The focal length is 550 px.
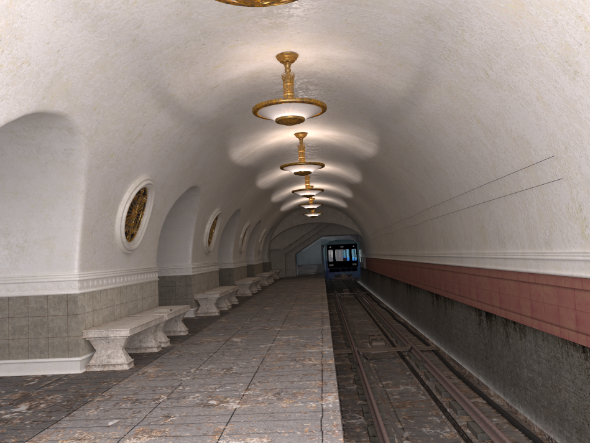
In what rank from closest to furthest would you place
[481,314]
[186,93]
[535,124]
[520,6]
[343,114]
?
[520,6]
[535,124]
[186,93]
[481,314]
[343,114]

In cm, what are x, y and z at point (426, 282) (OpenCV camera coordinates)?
(324, 150, 1363)

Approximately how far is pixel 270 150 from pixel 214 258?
3.90 m

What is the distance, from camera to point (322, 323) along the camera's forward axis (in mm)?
10419

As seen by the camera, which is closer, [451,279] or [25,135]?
[25,135]

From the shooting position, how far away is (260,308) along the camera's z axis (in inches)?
549

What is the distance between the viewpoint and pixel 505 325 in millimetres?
8110

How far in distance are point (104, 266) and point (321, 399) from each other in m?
4.09

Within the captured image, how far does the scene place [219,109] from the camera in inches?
348

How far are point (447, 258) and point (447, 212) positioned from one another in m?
1.16

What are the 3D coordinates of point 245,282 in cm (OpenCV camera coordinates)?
(-168, 207, 1889)

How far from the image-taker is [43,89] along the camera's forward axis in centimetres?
502

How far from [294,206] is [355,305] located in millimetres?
6289

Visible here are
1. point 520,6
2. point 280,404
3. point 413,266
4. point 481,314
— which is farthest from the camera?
point 413,266

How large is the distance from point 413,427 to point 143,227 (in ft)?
16.9

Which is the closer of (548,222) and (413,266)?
(548,222)

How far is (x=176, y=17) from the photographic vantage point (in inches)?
220

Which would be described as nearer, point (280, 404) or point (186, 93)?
point (280, 404)

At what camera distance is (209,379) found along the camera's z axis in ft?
20.1

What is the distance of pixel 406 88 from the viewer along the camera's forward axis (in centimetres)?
761

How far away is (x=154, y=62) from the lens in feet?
20.4

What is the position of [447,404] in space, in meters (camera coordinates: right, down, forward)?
(2.29, 2.74, 8.28)

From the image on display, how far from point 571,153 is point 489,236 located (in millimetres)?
3236
